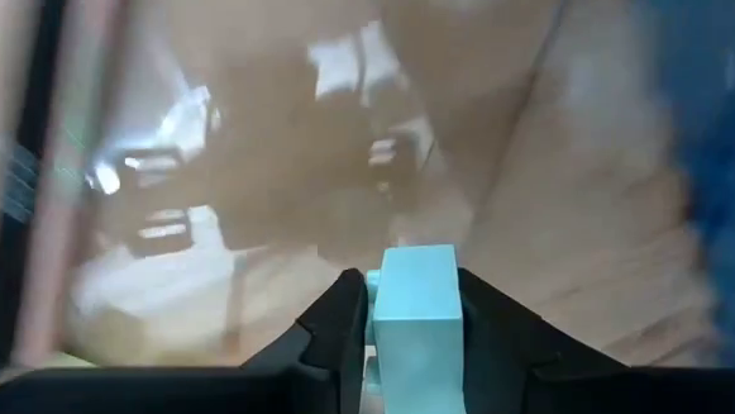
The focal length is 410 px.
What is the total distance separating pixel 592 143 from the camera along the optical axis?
15.7 centimetres

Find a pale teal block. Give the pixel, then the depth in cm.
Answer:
[416, 328], 8.0 cm

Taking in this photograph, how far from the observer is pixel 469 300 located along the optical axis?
8.3cm

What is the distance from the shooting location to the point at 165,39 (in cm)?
11.5

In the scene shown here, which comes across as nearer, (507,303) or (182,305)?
(507,303)

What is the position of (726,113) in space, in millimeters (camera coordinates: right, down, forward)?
(138, -36, 156)

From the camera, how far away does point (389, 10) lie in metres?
0.13

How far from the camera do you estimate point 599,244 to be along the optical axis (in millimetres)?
171

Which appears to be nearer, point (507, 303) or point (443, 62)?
point (507, 303)

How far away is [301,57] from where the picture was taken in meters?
0.12

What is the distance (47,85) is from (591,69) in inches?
6.81

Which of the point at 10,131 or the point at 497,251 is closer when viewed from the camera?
the point at 10,131

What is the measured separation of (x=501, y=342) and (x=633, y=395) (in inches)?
1.12

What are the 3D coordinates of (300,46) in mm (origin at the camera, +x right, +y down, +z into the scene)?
(-20, -48, 124)

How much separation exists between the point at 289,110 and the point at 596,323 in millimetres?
162

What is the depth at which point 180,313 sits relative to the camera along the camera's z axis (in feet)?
0.45

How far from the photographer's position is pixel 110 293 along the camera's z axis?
0.13m
